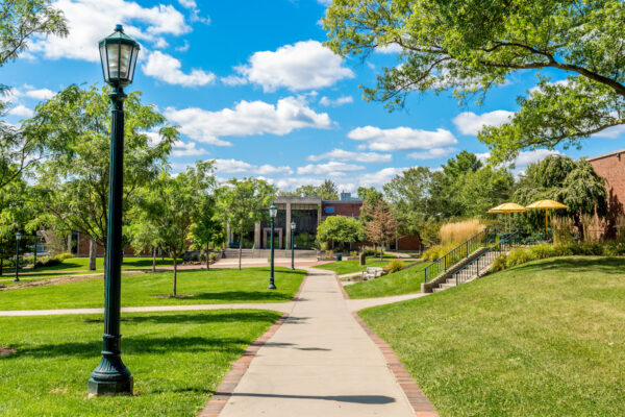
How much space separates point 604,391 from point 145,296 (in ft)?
60.6

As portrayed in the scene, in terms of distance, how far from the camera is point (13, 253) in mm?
39594

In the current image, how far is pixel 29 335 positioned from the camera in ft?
34.1

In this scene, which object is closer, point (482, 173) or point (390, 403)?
point (390, 403)

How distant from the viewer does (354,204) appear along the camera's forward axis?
71.7 metres

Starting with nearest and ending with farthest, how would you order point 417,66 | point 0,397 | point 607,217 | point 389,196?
point 0,397 → point 417,66 → point 607,217 → point 389,196

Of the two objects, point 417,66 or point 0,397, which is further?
point 417,66

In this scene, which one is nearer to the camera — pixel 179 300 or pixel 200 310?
pixel 200 310

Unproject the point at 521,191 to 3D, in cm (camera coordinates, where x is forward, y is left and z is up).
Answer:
(3102, -1431, 118)

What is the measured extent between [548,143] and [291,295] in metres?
11.9

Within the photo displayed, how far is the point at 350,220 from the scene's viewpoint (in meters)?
56.6

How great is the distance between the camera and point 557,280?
1275cm

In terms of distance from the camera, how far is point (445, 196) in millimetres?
60156

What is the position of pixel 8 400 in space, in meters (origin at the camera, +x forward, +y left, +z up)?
(5.30, 3.55, -2.25)

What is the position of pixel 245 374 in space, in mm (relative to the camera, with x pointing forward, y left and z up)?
(6820, 1012, -2503)

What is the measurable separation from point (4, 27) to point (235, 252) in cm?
5483

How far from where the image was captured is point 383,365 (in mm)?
7504

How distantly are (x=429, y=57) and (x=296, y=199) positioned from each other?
184 feet

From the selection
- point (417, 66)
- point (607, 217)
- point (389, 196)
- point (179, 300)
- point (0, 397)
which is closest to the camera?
point (0, 397)

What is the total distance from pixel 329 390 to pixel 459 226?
65.5ft

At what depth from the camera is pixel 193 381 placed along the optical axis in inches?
247

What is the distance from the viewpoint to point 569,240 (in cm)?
1889

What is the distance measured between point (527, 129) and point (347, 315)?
8.90 meters
